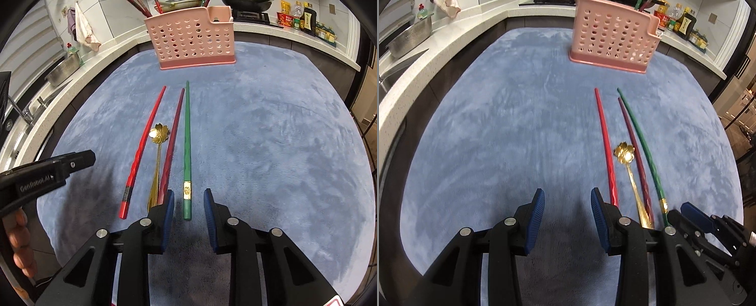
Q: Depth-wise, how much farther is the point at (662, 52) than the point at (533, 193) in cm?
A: 39.7 cm.
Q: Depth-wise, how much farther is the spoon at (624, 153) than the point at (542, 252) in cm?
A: 4.9 cm.
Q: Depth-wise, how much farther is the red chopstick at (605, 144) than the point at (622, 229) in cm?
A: 12.5 cm.
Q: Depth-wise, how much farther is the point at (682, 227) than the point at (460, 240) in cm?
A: 5.6 cm.
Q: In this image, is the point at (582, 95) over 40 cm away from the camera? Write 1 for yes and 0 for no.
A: 0
